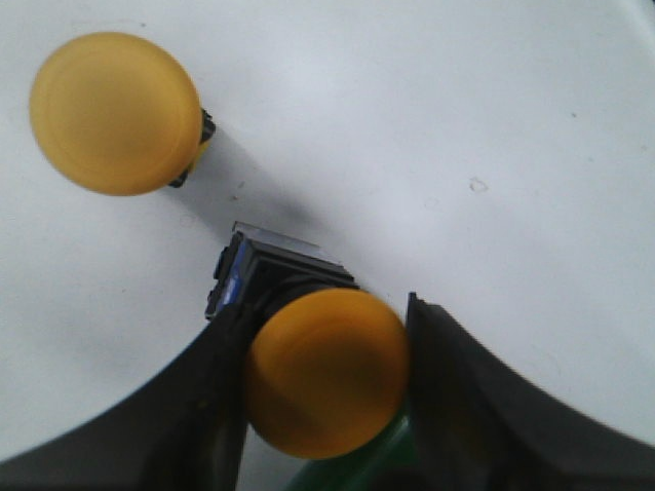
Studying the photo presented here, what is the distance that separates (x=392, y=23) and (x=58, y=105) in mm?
137

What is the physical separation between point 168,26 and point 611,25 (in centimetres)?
19.2

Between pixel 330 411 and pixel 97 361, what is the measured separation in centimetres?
12.9

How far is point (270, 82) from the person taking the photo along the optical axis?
19.6 centimetres

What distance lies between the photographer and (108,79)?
0.115m

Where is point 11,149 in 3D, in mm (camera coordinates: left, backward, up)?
(112, -180, 34)

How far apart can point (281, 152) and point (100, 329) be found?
99 millimetres

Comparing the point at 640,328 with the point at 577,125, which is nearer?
the point at 577,125

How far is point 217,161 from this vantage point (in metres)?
0.197

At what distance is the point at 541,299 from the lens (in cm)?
24.4

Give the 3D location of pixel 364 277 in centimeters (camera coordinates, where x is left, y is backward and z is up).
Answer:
(-1.6, -22.2, -1.4)

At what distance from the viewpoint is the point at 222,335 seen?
10.3cm

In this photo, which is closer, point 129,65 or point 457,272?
point 129,65

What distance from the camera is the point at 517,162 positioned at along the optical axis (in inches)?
8.95

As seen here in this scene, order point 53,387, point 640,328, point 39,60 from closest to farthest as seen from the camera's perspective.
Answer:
point 39,60 → point 53,387 → point 640,328

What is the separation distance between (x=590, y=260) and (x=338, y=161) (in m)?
0.136

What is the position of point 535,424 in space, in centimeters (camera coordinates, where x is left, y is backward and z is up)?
(-2.9, -7.2, -2.5)

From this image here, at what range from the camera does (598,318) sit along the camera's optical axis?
0.833 feet

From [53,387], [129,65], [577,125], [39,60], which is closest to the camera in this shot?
[129,65]

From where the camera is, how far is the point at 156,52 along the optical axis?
0.117 m

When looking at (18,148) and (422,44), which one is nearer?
(18,148)

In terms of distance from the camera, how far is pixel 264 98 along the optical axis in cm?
19.7

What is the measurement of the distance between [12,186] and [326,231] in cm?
11.8
